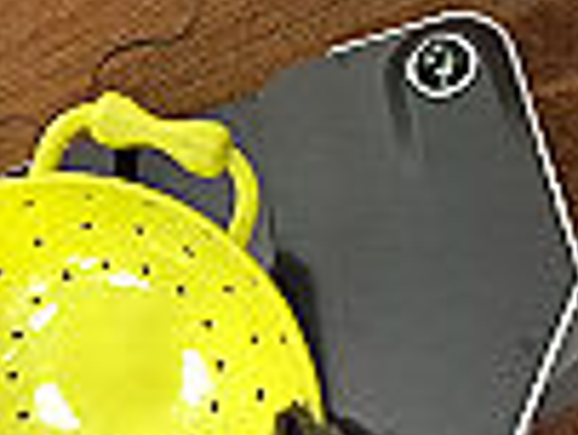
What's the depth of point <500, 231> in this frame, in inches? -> Approx. 16.2 in
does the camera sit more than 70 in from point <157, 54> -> No
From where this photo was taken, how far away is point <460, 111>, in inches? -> Approx. 17.4 in
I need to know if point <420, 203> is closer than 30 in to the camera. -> Yes
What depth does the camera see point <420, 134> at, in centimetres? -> Approx. 44.8 cm
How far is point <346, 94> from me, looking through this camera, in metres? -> Approx. 0.481 m
